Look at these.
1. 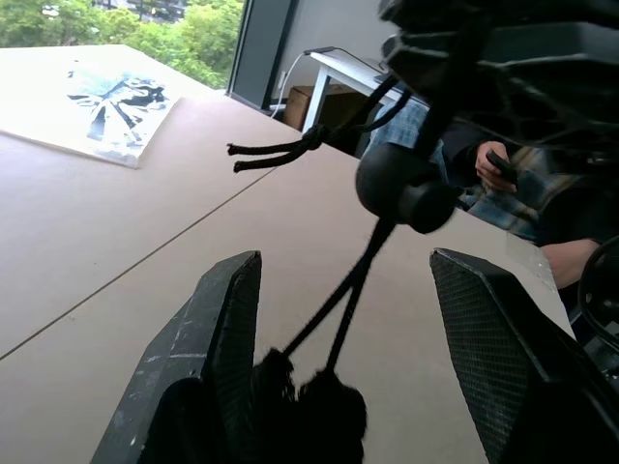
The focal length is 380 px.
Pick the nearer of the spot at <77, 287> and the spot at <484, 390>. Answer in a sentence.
It's the spot at <484, 390>.
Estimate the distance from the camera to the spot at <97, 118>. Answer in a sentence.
That's 45 centimetres.
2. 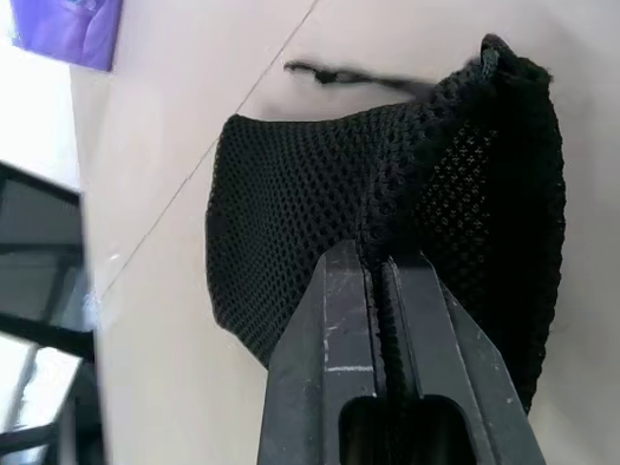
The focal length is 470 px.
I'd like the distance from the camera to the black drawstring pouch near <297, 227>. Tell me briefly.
Maybe 14 centimetres.
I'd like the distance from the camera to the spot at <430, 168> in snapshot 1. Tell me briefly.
10 centimetres.
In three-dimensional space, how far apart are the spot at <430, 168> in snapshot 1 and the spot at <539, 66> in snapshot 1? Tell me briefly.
Best guess: 3 centimetres.
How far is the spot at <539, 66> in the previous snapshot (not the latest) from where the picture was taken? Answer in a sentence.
It's roughly 8 centimetres from the lens.
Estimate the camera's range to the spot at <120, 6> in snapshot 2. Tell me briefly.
About 40 centimetres.
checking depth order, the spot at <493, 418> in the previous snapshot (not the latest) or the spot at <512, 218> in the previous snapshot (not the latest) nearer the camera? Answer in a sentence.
I'd say the spot at <493, 418> in the previous snapshot (not the latest).
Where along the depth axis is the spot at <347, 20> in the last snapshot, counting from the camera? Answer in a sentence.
It's 17 centimetres away.
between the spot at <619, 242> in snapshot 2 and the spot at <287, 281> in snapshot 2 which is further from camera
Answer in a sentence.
My answer is the spot at <287, 281> in snapshot 2.
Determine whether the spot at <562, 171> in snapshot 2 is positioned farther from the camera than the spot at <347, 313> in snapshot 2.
yes
